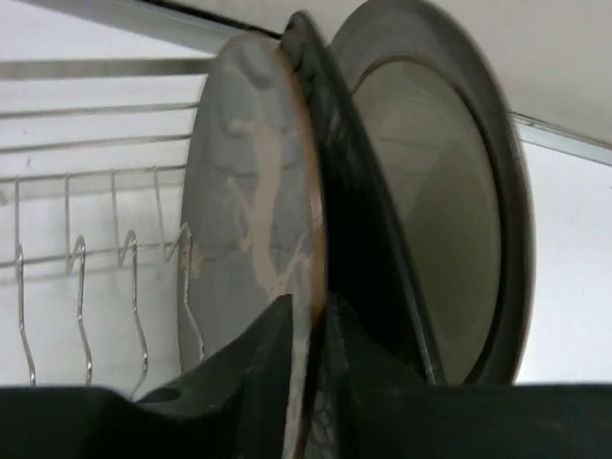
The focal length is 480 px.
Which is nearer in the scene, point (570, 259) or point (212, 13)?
point (570, 259)

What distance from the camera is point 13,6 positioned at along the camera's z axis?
0.424 meters

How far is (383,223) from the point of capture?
0.462 ft

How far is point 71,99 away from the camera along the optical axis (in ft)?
1.292

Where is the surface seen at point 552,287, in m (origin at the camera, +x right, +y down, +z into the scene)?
(0.210, 0.049, 0.393)

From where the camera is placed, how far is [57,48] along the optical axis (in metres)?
0.413

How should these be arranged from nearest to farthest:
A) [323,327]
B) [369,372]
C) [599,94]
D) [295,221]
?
1. [369,372]
2. [323,327]
3. [295,221]
4. [599,94]

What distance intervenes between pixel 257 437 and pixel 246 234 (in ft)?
0.462

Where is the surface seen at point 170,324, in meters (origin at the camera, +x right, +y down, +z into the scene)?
(-0.092, 0.065, 0.327)

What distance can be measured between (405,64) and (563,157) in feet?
1.081

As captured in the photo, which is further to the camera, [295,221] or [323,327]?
[295,221]

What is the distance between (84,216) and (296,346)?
0.267 metres

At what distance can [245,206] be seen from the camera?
213 millimetres

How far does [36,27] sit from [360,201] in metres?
0.402

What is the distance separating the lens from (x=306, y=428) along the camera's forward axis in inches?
5.66

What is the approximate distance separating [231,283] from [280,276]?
2.37 inches

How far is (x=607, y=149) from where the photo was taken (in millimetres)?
488

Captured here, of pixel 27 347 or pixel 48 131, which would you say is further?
pixel 48 131

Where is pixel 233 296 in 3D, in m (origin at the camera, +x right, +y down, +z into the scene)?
(-0.035, 0.032, 0.228)

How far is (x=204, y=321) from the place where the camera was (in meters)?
0.272

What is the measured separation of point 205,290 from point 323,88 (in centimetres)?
14.5

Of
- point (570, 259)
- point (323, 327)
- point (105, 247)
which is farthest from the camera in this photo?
point (570, 259)

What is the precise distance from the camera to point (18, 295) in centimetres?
31.8
